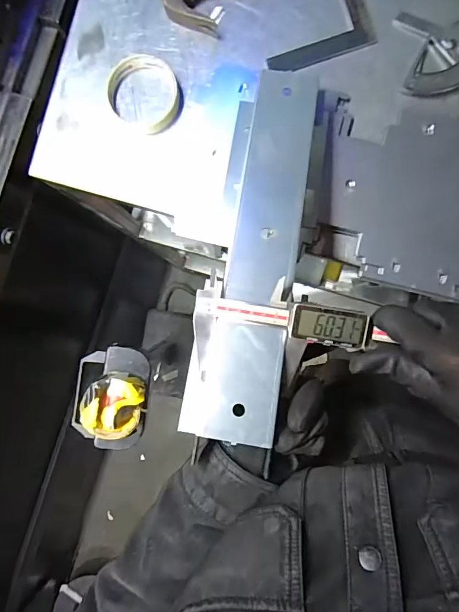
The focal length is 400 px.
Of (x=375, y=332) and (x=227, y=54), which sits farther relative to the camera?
(x=227, y=54)

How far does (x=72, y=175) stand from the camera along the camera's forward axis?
471 millimetres

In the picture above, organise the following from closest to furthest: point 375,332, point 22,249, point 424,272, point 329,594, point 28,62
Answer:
point 329,594 < point 375,332 < point 424,272 < point 28,62 < point 22,249

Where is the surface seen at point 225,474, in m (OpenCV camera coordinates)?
(-0.003, 0.136, 0.319)

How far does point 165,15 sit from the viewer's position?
18.37 inches

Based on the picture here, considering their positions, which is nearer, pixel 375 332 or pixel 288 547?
pixel 288 547

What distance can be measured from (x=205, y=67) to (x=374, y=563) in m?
0.502

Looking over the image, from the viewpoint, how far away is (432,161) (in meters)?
0.432

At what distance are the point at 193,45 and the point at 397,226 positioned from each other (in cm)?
31.4

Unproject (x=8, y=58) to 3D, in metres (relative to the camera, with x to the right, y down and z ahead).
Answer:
(-0.278, -0.312, 0.500)

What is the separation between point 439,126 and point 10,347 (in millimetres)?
1117

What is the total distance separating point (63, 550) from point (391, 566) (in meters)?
1.360

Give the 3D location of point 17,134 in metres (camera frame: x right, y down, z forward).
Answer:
(-0.273, -0.221, 0.511)

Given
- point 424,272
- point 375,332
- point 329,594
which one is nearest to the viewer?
point 329,594

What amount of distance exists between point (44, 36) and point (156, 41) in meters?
0.169

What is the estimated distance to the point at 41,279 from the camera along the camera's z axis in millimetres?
1160

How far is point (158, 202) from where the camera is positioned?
45.9 cm

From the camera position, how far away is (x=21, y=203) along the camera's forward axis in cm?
53.7

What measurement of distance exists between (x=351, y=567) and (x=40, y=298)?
3.733 feet

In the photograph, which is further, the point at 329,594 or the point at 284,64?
the point at 284,64

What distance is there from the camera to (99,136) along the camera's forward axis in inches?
18.58

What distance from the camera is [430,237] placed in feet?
1.419

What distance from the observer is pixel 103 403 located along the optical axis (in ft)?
1.848
